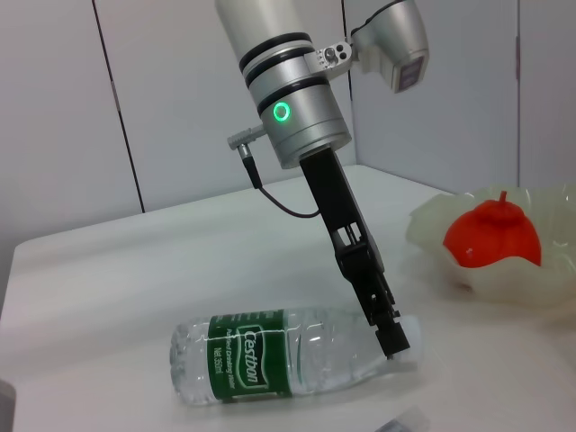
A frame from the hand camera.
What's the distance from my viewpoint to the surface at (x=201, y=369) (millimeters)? Roughly 397 mm.
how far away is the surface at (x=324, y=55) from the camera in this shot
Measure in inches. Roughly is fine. Roughly 15 in.
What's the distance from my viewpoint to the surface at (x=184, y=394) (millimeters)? Roughly 411 mm.
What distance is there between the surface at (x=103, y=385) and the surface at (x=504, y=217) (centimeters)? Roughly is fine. Roughly 38 cm.
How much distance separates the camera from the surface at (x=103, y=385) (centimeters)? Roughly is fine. Roughly 45 cm.
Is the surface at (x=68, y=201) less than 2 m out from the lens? Yes.
